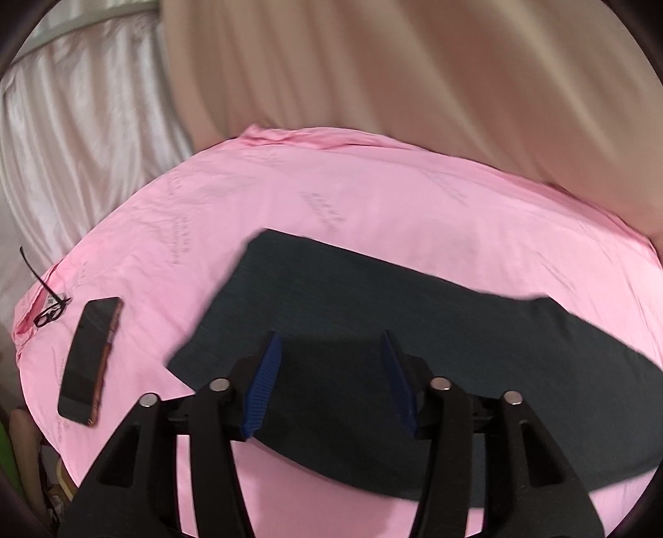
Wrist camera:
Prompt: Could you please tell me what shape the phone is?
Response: Rectangular with rounded corners

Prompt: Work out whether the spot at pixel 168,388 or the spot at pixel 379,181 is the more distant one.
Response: The spot at pixel 379,181

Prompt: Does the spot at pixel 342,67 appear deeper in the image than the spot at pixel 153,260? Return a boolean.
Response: True

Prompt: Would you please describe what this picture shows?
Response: A black two-fingered gripper is held over a dark cloth on a pink-covered surface, with a phone lying at the left and curtain-like fabric behind.

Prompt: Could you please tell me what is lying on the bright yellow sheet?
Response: The sheet is actually pink, and a dark cloth and a phone are lying on it.

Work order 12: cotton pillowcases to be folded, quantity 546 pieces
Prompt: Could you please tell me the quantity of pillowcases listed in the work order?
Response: 546 pieces

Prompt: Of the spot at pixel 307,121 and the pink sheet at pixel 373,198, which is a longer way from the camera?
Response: The spot at pixel 307,121

